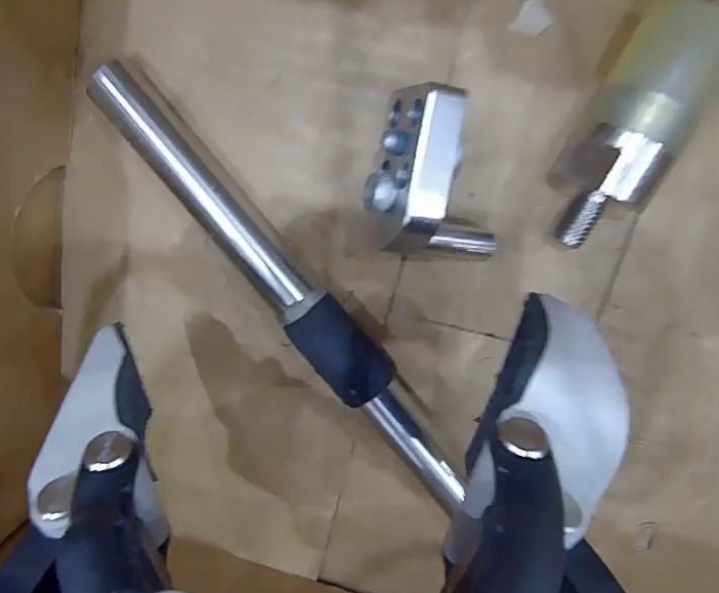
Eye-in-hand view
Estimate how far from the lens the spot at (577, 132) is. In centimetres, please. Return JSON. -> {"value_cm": 13.1}
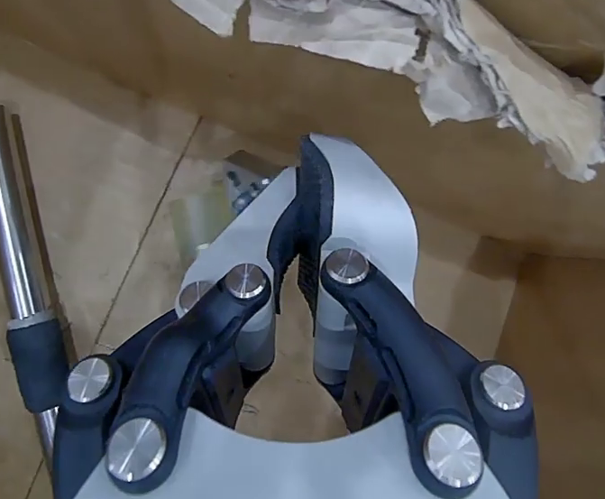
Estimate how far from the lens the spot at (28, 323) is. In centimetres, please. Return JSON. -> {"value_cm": 17.2}
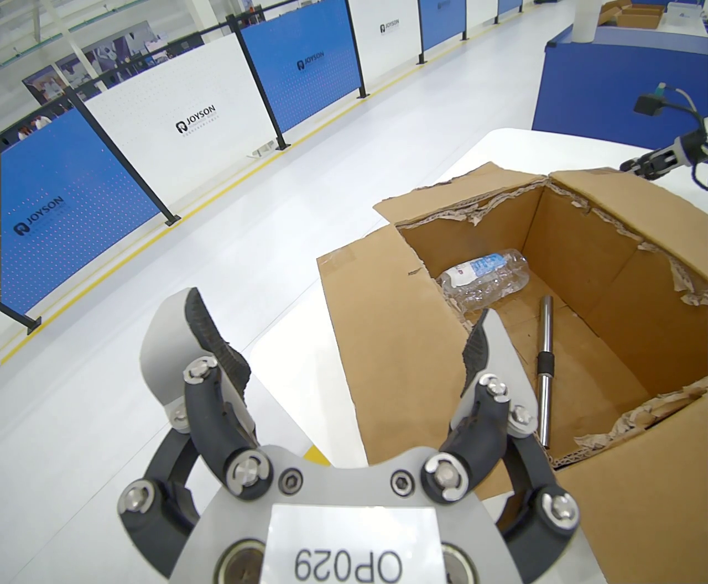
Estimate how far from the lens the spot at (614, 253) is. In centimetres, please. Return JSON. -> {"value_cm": 29.1}
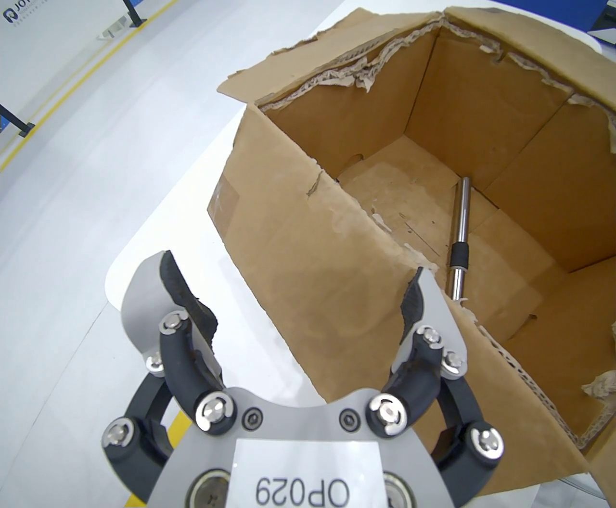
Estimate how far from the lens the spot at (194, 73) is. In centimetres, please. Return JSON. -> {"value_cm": 150.3}
